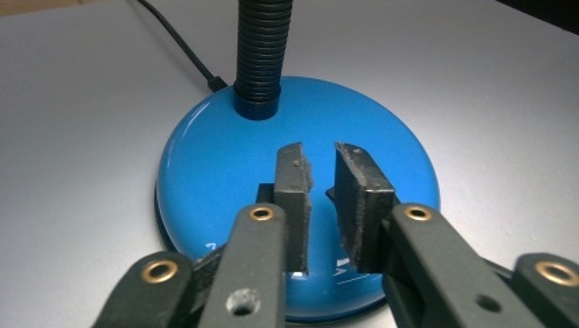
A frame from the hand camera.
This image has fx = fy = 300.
### What's the camera's distance to the spot at pixel (x=83, y=86)? Measure in centimeters. A rough figure will do. Tell me briefly.
Estimated at 20 cm.

### Can you tell how far the spot at pixel (x=284, y=131) is from the camera? Measure in centimeters. A rough figure will do. Tell me briefly.
Roughly 15 cm from the viewpoint.

### What's the distance to the spot at pixel (x=0, y=86) from the camera position? Measure in centimeters. A rough figure will do. Tell me briefly.
Depth: 19 cm.

### Estimate the camera's range to the spot at pixel (x=281, y=141). Measure in centimeters. A rough figure will do. Tell me briefly.
Maybe 15 cm.

